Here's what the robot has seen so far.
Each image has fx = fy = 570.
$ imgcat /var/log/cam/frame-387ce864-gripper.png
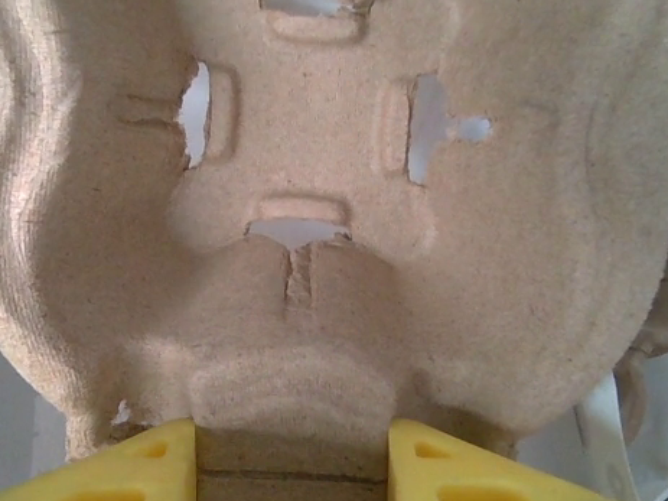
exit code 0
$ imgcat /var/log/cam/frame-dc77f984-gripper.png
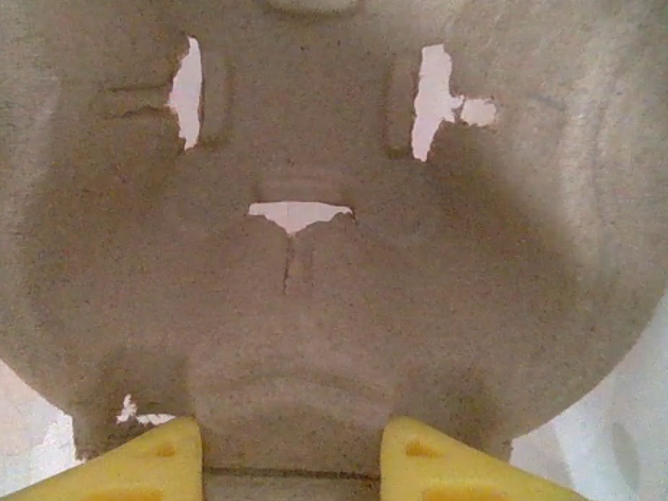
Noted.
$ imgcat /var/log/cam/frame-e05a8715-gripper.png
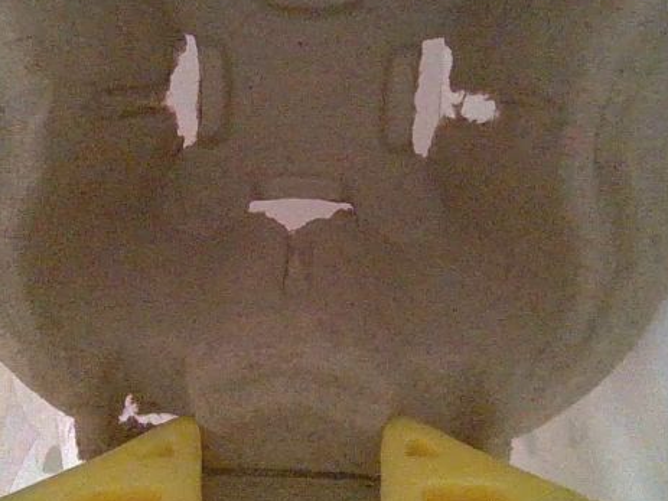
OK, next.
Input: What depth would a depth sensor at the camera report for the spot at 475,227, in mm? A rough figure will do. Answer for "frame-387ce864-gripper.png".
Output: 95
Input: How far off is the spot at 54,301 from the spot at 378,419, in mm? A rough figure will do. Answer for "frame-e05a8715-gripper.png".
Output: 51
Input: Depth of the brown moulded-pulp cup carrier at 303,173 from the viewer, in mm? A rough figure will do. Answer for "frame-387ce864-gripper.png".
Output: 101
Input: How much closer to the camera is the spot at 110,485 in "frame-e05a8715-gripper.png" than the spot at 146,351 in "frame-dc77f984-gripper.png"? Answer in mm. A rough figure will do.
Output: 20
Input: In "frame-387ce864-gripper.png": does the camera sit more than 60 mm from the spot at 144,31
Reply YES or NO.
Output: YES.
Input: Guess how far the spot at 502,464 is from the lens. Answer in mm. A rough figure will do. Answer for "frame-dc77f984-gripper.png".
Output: 77
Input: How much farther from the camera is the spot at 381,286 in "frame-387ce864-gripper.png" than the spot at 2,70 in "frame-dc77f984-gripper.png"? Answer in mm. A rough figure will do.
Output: 25
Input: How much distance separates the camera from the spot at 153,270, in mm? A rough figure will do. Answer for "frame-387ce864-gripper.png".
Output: 96
